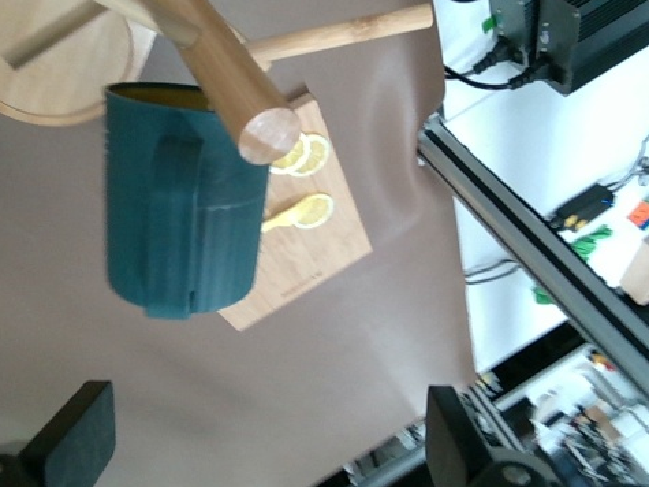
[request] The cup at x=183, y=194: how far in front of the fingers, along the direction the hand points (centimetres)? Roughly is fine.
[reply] Still 4 centimetres.
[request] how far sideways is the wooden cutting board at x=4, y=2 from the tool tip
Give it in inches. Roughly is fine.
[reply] 8 inches to the left to line up with the wooden cutting board at x=4, y=2.
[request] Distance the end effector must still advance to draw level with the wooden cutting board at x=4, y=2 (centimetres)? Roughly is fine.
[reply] 22 centimetres more.
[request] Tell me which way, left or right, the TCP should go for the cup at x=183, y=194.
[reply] My answer: left.
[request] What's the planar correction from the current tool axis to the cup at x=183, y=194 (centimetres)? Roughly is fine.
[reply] To line the gripper up with the cup at x=183, y=194 in its own frame, it should move 4 centimetres to the left and 7 centimetres up.
